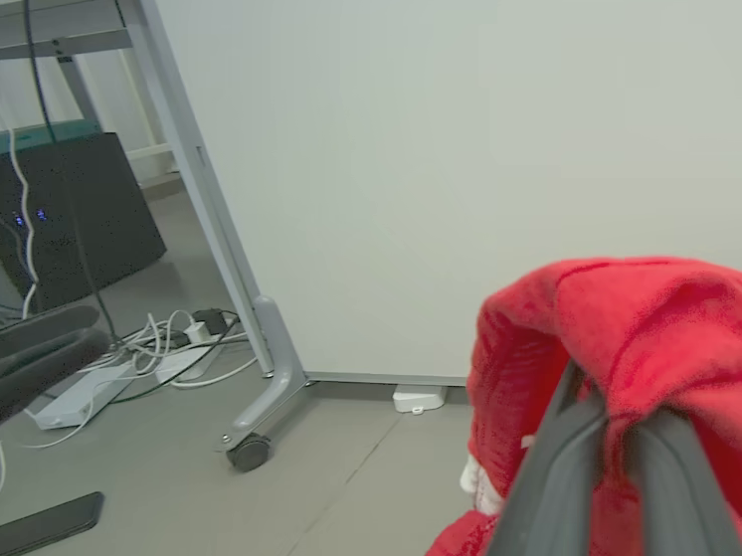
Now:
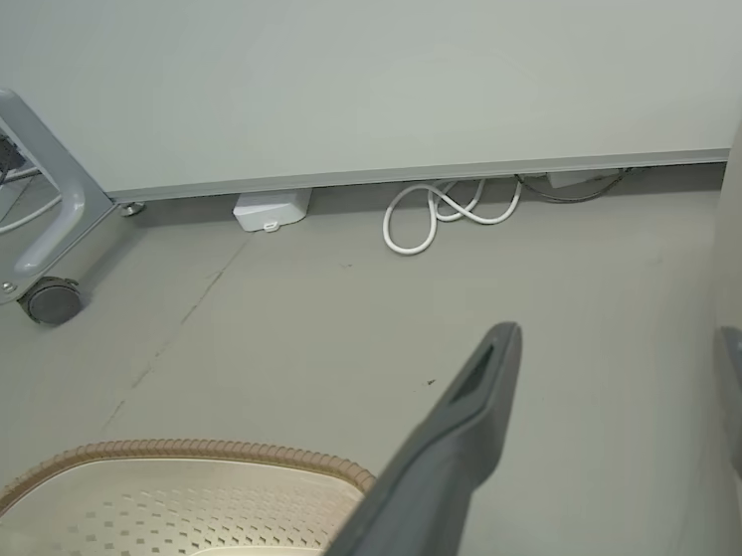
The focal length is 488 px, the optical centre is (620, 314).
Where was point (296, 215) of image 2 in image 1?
[437, 403]
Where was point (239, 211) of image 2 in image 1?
[397, 396]
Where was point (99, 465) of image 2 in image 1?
out of view
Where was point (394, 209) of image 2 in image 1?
hidden
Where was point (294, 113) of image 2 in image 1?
[462, 338]
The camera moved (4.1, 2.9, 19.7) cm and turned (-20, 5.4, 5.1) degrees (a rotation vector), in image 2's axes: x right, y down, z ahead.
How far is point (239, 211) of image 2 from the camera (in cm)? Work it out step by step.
Same point in image 1: (397, 396)
Lens distortion: too large to triangulate
Depth ~ 69.1 cm
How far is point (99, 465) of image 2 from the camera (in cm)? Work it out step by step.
Same point in image 1: out of view, so can't triangulate
Depth ~ 30.5 cm
